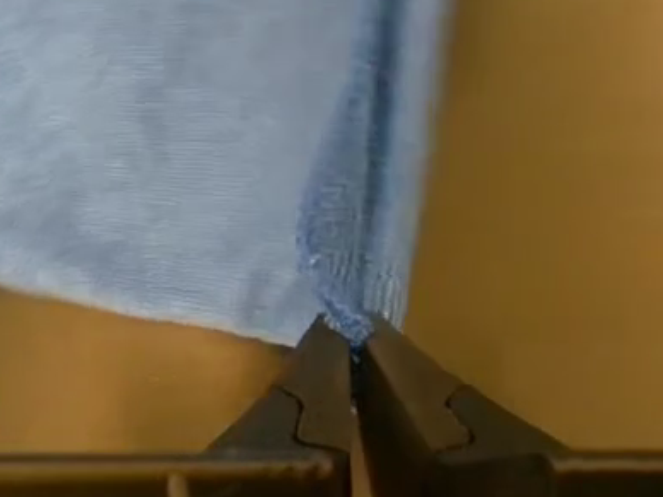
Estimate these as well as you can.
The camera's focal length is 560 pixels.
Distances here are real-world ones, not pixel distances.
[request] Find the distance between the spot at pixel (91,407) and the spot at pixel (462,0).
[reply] 166 mm.
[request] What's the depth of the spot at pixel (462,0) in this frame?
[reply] 177 mm.
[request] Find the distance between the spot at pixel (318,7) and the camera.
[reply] 171 mm.
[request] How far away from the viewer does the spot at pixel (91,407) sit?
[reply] 150 mm.
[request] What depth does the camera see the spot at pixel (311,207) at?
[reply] 161 mm.
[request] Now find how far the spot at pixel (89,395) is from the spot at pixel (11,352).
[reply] 26 mm.
